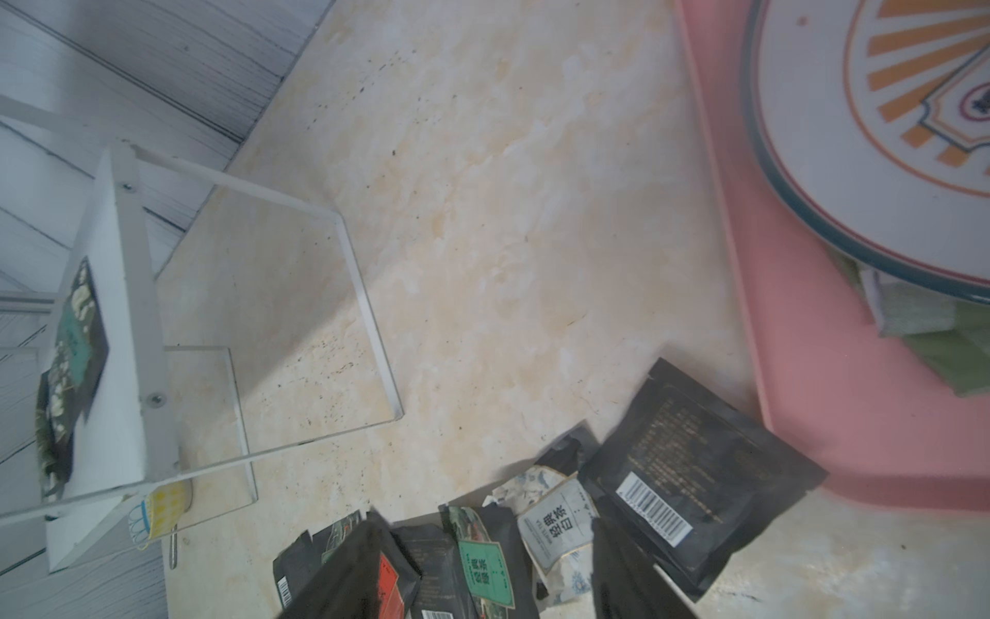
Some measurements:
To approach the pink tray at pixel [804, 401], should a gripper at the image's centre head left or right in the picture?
right
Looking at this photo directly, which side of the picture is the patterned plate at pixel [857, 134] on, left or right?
right
